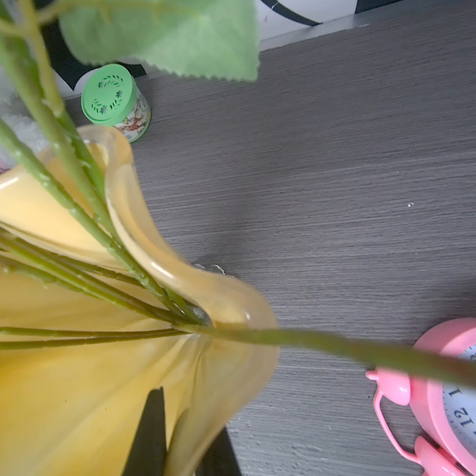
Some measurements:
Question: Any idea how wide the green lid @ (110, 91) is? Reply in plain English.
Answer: Best guess: 6.7cm.

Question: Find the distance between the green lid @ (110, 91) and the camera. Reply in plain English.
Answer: 32.5cm or so.

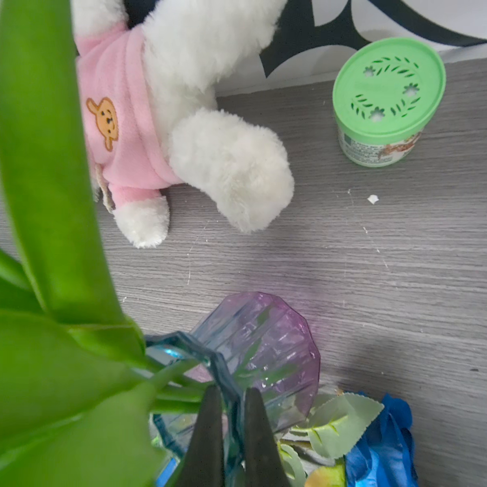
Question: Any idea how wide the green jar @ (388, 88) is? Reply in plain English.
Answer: Best guess: 6.7cm.

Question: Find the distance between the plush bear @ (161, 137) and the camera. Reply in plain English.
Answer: 21.8cm or so.

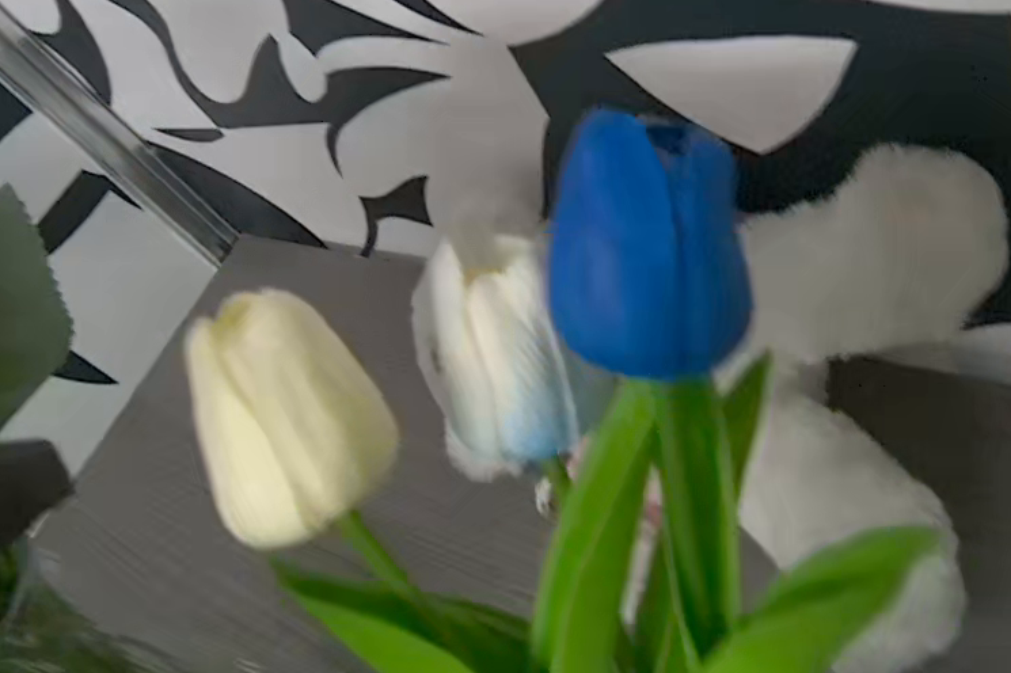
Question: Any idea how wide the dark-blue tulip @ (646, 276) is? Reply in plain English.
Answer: Best guess: 3.2cm.

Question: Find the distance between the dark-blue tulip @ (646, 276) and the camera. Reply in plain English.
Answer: 14.5cm or so.

